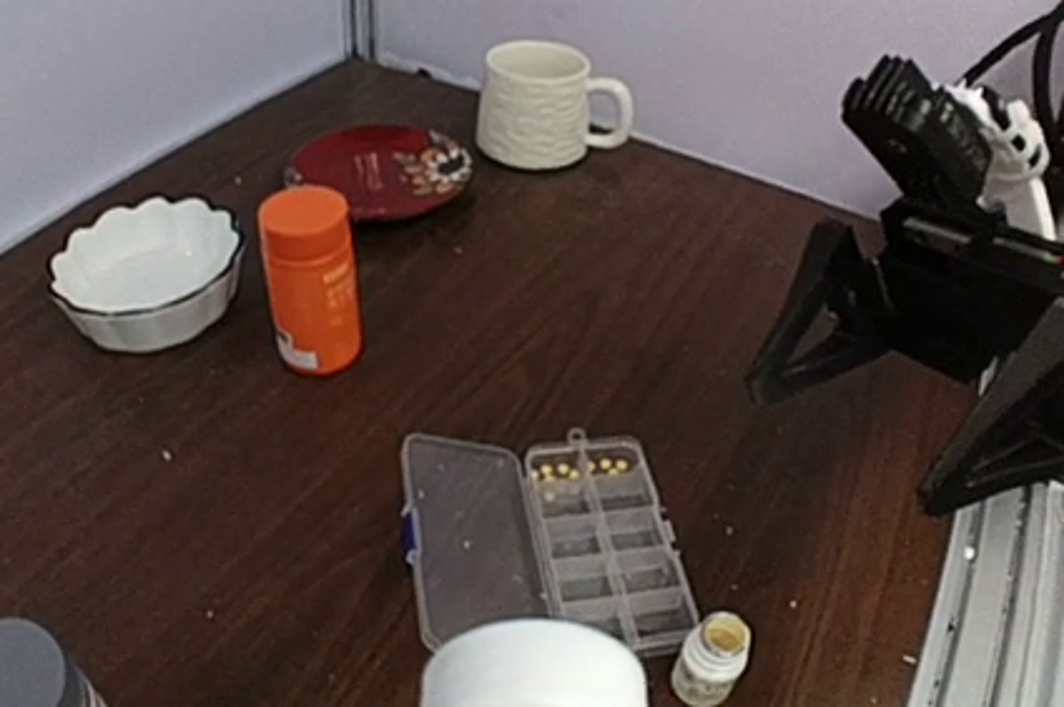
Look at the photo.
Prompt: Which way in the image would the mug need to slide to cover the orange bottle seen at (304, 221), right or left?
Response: left

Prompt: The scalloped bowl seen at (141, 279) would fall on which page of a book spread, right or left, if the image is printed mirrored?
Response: right

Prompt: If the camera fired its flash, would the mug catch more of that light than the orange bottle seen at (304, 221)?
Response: no

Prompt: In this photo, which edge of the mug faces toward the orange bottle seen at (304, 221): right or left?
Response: left

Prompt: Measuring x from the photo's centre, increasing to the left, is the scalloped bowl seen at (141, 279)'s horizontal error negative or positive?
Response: positive

